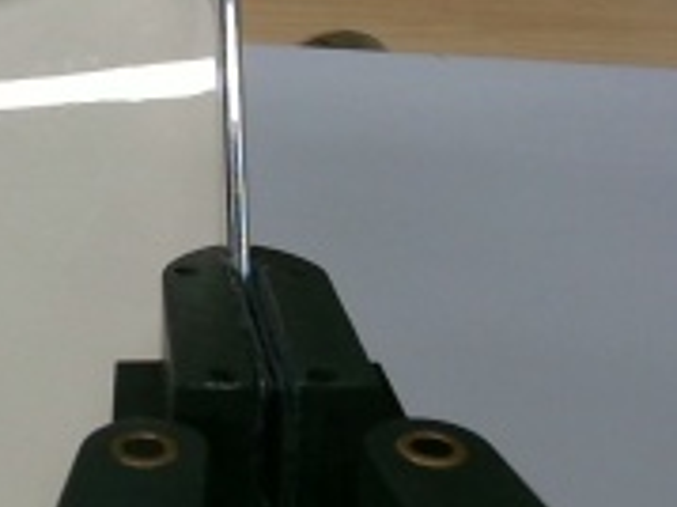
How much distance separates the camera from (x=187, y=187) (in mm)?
169

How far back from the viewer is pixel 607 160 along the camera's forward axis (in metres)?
0.324

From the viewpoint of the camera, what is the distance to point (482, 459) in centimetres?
7.2

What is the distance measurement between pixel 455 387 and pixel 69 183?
0.148m

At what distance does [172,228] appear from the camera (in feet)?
0.546

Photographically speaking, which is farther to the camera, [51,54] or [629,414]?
[629,414]

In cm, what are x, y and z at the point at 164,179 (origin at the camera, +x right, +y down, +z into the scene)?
(-3.7, -1.6, 17.1)

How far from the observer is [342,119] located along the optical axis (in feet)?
1.152

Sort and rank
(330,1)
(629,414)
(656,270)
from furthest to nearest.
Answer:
(330,1) → (656,270) → (629,414)

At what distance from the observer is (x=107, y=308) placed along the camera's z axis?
0.164 meters

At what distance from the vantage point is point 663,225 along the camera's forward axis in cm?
30.4

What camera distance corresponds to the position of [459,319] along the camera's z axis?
0.946 ft

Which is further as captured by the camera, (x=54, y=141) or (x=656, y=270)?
(x=656, y=270)

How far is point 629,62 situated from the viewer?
14.99 inches

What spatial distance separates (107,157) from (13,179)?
0.025 metres

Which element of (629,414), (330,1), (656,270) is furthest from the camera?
(330,1)

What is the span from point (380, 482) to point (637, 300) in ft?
0.777

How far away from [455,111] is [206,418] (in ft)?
0.936

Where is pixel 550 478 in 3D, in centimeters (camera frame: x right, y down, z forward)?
(5.9, 6.5, 25.3)

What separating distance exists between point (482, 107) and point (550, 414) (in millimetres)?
134

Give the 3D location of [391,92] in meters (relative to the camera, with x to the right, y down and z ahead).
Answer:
(0.020, -0.067, 0.357)

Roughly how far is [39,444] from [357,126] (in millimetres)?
220

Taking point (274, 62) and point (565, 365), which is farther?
point (274, 62)
